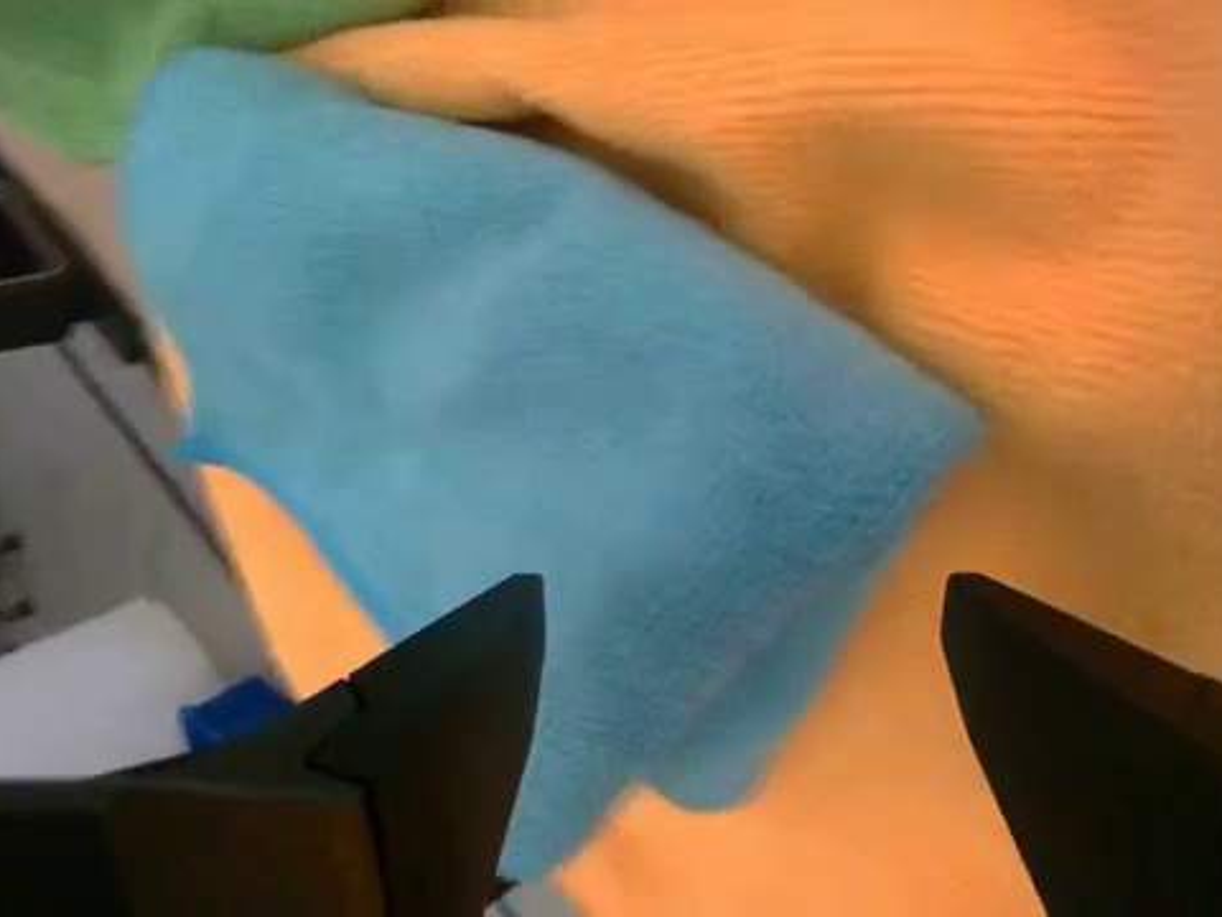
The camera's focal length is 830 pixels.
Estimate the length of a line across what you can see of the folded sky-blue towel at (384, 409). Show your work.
True size ~ 14.9 cm
Edge pixels: (134, 248), (816, 689)
Size in the image = sqrt((816 - 134)**2 + (689 - 248)**2) = 812 px
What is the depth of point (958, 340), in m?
0.113
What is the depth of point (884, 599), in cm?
13.3
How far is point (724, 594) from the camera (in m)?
0.114
